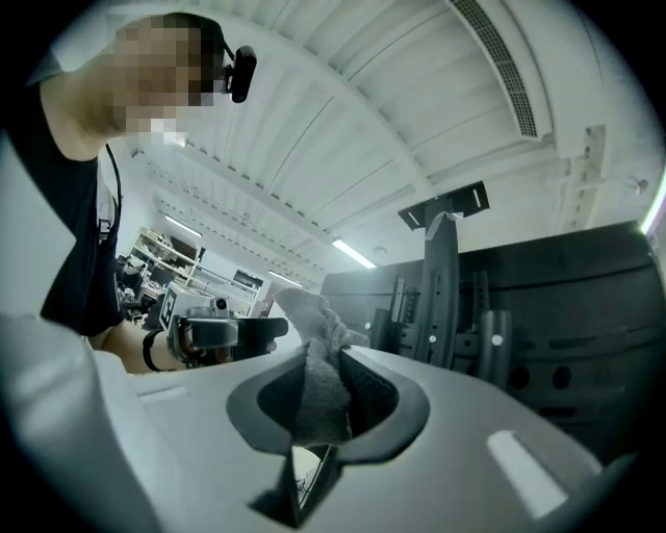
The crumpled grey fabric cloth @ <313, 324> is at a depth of 10.4 centimeters.
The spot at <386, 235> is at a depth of 226.2 centimeters.
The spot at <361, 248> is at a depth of 277.3 centimeters.
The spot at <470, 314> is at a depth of 25.7 centimeters.
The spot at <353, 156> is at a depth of 132.3 centimeters.
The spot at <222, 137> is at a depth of 132.3 centimeters.
